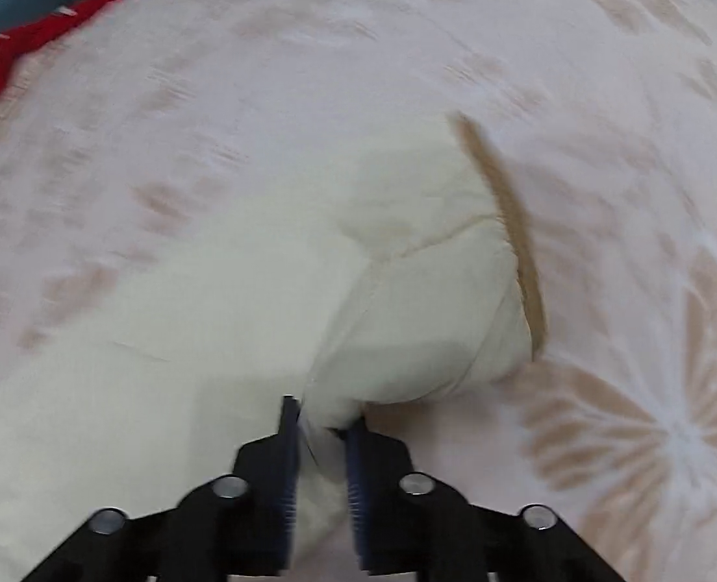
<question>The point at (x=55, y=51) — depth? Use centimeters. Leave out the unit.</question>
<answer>74.1</answer>
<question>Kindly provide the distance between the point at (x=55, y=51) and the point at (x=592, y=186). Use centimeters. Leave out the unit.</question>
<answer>128.7</answer>
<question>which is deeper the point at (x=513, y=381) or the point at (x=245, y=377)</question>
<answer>point at (x=245, y=377)</answer>
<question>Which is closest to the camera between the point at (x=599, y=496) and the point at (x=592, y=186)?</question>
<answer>point at (x=599, y=496)</answer>
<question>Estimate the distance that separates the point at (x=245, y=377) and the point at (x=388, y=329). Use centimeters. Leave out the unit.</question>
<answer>7.3</answer>
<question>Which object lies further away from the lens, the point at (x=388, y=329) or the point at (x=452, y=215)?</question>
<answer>point at (x=452, y=215)</answer>
